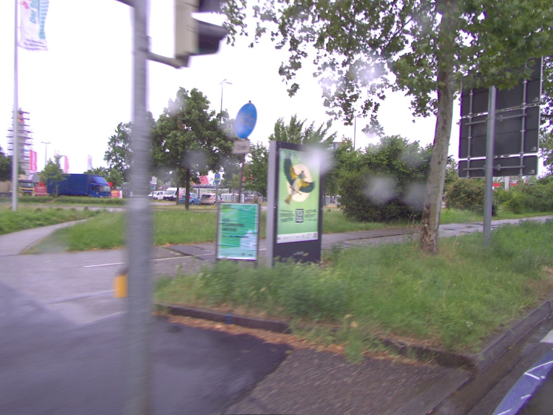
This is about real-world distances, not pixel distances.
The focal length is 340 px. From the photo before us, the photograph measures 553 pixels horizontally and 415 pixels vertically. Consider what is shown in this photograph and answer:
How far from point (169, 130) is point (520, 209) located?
34.7 metres

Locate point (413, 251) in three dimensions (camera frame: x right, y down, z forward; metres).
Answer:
(2.68, 0.83, 6.89)

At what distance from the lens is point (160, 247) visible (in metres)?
9.02

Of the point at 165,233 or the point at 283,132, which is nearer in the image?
the point at 165,233

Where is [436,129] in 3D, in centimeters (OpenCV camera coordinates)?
(322, -150, 705)

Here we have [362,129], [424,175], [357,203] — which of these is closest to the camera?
[362,129]

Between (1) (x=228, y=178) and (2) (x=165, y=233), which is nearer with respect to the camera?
(2) (x=165, y=233)

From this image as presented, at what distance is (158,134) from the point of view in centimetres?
1814

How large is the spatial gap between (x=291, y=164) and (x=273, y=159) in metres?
0.41

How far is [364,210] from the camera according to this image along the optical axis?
18.6 metres

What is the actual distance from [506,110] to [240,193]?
8176 millimetres

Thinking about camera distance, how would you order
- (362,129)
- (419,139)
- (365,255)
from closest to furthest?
(365,255) → (362,129) → (419,139)

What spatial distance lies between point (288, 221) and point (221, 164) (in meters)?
14.4

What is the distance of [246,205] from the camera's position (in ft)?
17.7

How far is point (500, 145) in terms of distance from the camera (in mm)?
9644

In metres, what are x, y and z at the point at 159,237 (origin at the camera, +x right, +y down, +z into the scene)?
(-3.38, 0.82, 9.80)

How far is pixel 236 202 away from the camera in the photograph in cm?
538

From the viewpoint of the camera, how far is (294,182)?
6.62 metres

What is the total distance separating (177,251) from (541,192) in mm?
45504

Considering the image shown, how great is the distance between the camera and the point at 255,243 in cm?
541

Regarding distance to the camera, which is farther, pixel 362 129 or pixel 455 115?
pixel 362 129

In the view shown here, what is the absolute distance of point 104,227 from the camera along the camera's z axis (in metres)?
10.1

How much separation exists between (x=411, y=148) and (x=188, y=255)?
50.1 ft
